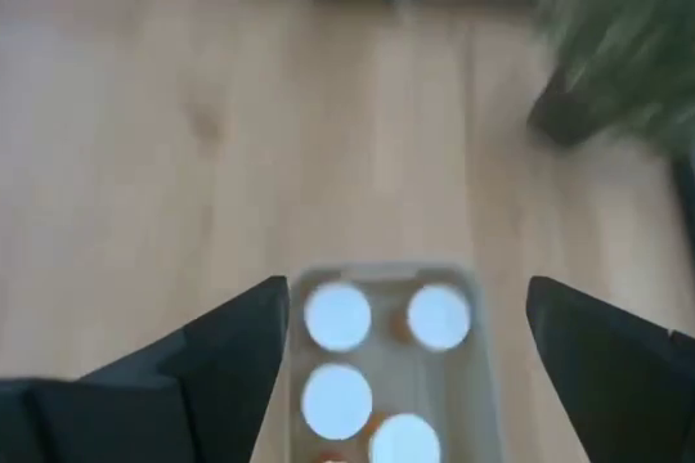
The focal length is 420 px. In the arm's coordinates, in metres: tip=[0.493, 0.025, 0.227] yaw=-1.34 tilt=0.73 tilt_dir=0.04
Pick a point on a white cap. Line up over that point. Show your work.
White cap: pixel (337, 396)
Where the gripper would land: (333, 346)
Error right in the image ≈ 0.004 m
Error up in the image ≈ -0.029 m
Image right, in the arm's axes = (cos(yaw), sin(yaw)) = (cos(-1.34), sin(-1.34)) = (0.229, -0.973)
Image up, in the arm's axes = (-sin(yaw), cos(yaw)) = (0.973, 0.229)
Move = error right × image right + error up × image up = 0.004 × (0.229, -0.973) + (-0.029) × (0.973, 0.229) = (-0.027, -0.011) m
Target = tip + move = (0.493, 0.025) + (-0.027, -0.011) = (0.466, 0.014) m
Length of the move = √((-0.027)² + (-0.011)²) = 0.029 m
Lined up before the move (within 0.02 m)? 0.029 ≥ 0.02, so no
